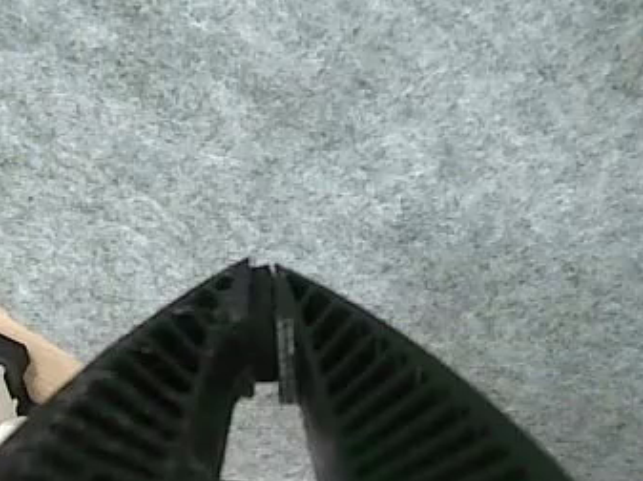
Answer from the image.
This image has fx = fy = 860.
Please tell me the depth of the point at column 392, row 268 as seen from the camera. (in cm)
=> 22.4 centimetres
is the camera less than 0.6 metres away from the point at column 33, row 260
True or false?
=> True
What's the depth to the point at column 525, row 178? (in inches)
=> 7.8 inches
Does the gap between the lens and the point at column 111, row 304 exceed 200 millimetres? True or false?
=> True
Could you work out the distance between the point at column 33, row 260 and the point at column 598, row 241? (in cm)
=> 15.0 centimetres
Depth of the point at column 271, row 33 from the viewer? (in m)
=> 0.185 metres
